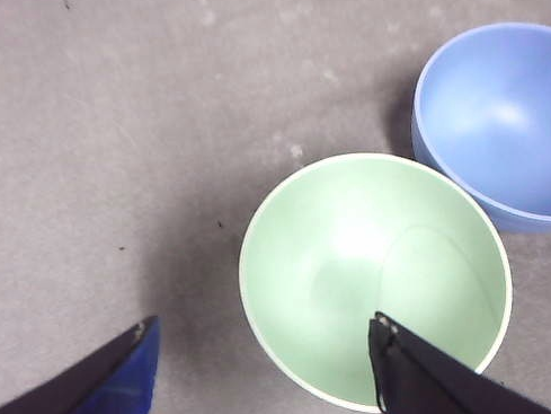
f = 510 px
Let me know the depth of the grey table located at (67, 126). Don't use digits. seventeen inches
Let me know the depth of the spot at (532, 245). Don't use digits. fifteen inches
Let me know the depth of the green bowl located at (375, 276). Don't use digits. fourteen inches
Let me know the depth of the blue bowl located at (522, 126). Don't use digits. sixteen inches
Let me know the depth of the spot at (521, 99). Don't use digits. sixteen inches
Let me know the depth of the spot at (495, 58). Don't use digits. fifteen inches
Of the spot at (364, 102) and the spot at (205, 363), which sits deeper in the scene? the spot at (364, 102)
i need the depth for the spot at (312, 210)
Don't use digits. thirteen inches
